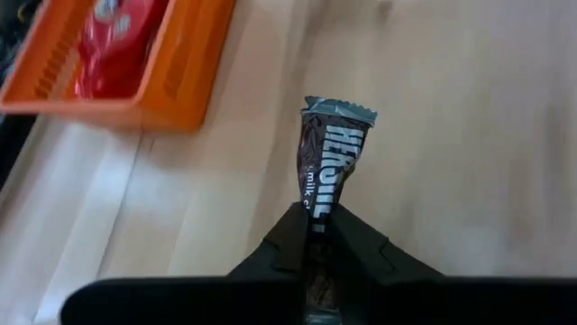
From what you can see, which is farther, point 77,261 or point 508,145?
point 77,261

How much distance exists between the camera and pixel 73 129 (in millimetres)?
231

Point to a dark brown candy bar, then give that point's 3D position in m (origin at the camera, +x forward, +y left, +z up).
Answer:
[331, 162], at (0.097, -0.013, 0.001)

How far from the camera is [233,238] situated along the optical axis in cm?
15.6

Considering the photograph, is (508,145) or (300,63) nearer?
(508,145)

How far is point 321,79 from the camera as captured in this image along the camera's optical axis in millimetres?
169

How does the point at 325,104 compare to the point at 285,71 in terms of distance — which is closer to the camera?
the point at 325,104

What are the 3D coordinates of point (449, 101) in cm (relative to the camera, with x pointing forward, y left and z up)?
(14.1, -7.7, 3.1)

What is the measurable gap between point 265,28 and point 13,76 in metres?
0.155

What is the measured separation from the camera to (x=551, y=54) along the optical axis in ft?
0.437

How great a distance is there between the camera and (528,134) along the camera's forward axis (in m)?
0.126

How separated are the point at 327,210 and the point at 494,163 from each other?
0.278 feet

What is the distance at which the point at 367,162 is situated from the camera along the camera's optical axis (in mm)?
145

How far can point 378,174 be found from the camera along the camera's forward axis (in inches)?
5.57

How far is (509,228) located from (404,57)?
9.7 cm

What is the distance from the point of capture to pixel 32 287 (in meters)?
0.192

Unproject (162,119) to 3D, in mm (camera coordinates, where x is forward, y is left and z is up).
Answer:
(157, 69, 25)

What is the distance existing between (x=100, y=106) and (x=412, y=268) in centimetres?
14.6
